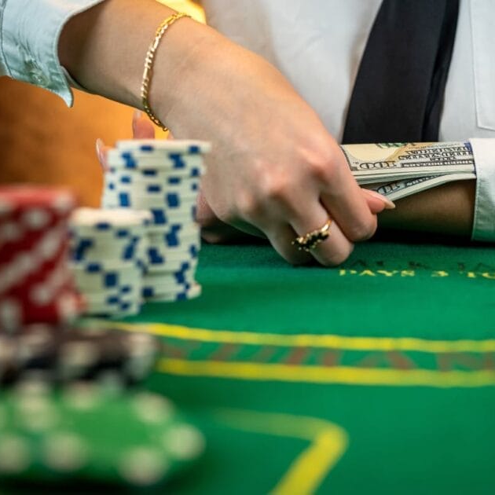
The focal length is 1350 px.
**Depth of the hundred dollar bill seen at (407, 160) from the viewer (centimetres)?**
72 centimeters

